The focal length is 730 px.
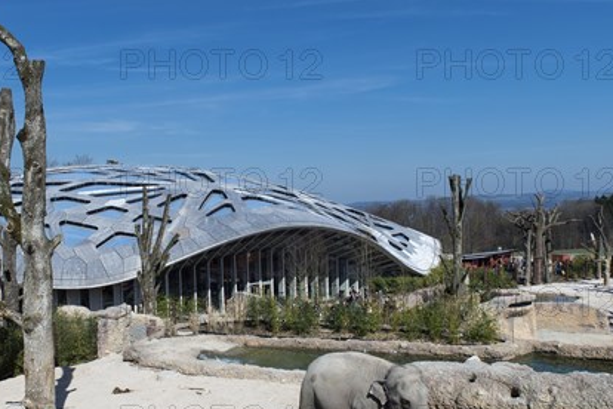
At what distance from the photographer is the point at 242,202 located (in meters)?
28.4

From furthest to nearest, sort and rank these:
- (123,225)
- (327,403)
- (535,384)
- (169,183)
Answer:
(169,183) → (123,225) → (535,384) → (327,403)

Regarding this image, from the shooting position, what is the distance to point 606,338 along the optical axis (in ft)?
59.0

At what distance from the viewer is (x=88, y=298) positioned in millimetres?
23198

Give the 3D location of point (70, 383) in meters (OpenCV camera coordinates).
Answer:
(-4.18, 3.16, 12.56)

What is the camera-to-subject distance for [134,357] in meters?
14.2

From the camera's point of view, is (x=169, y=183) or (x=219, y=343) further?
(x=169, y=183)

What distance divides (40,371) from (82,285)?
13.8m

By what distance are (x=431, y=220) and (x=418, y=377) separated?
64025mm

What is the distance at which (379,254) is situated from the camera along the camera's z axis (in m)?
32.9

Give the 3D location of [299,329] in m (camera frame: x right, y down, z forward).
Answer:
(-0.18, 3.36, 19.41)

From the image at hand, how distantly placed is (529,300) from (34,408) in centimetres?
1567

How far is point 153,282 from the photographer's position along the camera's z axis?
21.1 m

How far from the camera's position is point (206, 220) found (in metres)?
25.9

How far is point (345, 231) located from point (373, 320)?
422 inches

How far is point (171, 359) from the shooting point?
13.6m

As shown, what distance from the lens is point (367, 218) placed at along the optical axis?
37548mm

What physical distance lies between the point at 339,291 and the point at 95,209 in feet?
38.8

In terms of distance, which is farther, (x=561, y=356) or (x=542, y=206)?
(x=542, y=206)

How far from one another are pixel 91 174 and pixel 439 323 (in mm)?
18730

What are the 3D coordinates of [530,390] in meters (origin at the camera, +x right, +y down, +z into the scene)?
(2.93, 2.43, 9.60)

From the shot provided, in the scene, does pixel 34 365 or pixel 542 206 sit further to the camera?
pixel 542 206

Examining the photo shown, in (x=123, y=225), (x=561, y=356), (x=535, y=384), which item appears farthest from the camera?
(x=123, y=225)
